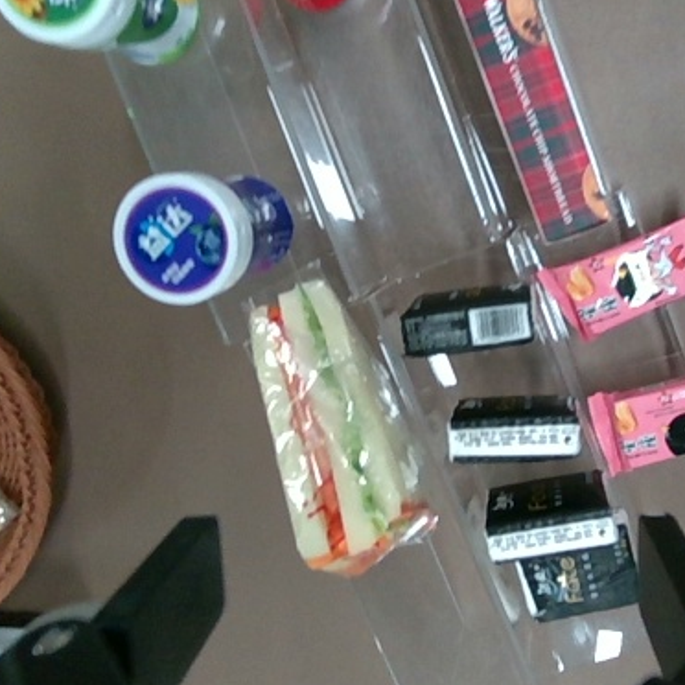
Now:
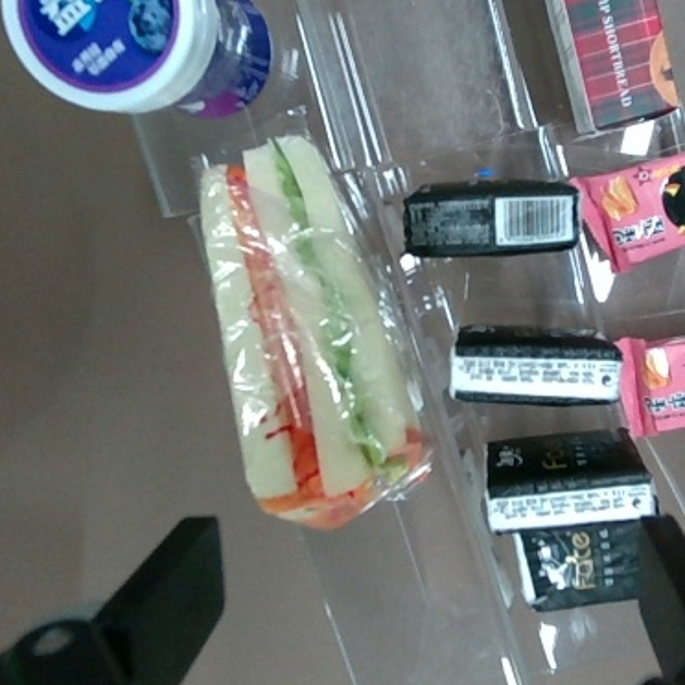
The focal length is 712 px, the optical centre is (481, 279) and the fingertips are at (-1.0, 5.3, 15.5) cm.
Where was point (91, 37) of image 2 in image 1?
[172, 259]
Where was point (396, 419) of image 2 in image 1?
[395, 497]
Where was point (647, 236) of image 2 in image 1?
[604, 312]
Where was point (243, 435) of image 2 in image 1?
[293, 517]
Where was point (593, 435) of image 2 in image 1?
[571, 478]
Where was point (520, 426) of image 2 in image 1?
[514, 474]
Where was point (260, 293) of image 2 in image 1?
[298, 409]
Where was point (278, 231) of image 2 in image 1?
[307, 361]
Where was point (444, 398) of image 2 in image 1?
[445, 462]
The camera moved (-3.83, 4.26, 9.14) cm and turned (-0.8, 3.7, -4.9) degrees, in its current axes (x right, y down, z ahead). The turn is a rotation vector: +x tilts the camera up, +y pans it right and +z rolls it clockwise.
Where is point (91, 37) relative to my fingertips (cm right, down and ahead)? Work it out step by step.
Match in image 1: (172, 259)
Lens distortion: small
Corrected for the turn = (172, 259) rotated by (0.8, -3.7, 4.9) degrees = (119, 219)
Shift in y = 219 - 37 = 182 px
Pixels from centre = 219 - 279 = -60 px
Depth = (focal length * move down - pixels from centre * move ahead) / shift = (712 * 4.26 - (-60) * 9.14) / 182 = (3033.12 - (-548.4)) / 182 = 3581.52 / 182 = 19.7 cm
Right of the camera ≈ -10.9 cm
Down from the camera ≈ -6.8 cm
From the fingertips = (right, down, depth) - fingertips = (-10.9, -6.8, 19.7) - (-1.0, 5.3, 15.5) = (-9.9, -12.1, 4.2) cm
Would closing now pinch that exact spot? no
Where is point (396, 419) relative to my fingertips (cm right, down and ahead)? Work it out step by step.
Match in image 1: (395, 497)
Lens distortion: small
Corrected for the turn = (395, 497) rotated by (0.8, -3.7, 4.9) degrees = (330, 478)
Shift in x = 330 - 396 = -66 px
Pixels from centre = 330 - 481 = -151 px
Depth = (focal length * move right - pixels from centre * move ahead) / shift = (712 * (-3.83) - (-151) * 9.14) / (-66) = (-2726.96 - (-1380.14)) / (-66) = -1346.82 / (-66) = 20.4 cm
Right of the camera = (x - centre x) * depth / focal length = (396 - 481) * 20.4 / 712 = -2.4 cm
Down from the camera = (y - centre y) * depth / focal length = (419 - 279) * 20.4 / 712 = 4.0 cm
From the fingertips = (right, down, depth) - fingertips = (-2.4, 4.0, 20.4) - (-1.0, 5.3, 15.5) = (-1.4, -1.3, 4.9) cm
Would closing now pinch that exact spot? no
